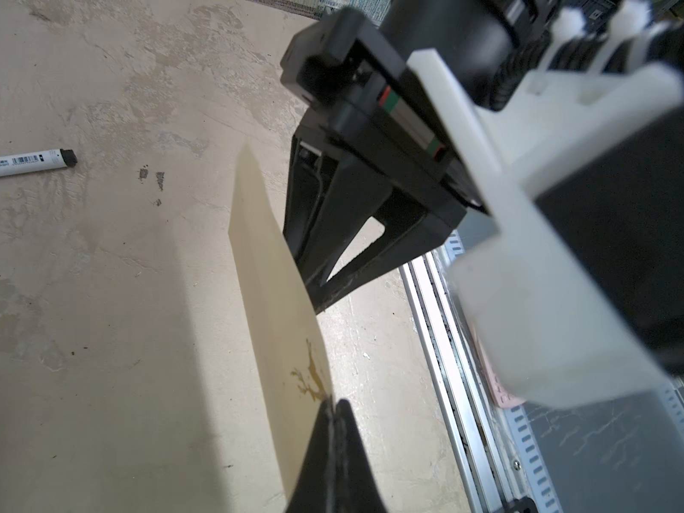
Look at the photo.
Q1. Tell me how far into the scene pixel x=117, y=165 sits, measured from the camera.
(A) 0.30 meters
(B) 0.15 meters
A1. (A)

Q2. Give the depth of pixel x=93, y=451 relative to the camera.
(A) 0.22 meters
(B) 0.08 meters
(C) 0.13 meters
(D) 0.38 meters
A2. (A)

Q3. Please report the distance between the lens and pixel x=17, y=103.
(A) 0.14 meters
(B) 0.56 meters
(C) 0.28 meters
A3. (C)

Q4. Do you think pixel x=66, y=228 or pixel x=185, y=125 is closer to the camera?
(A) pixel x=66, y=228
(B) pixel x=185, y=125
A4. (A)

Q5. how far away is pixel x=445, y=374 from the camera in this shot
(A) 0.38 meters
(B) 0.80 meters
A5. (A)

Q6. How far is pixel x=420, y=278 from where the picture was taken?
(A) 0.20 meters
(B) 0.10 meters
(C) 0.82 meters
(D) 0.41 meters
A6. (D)

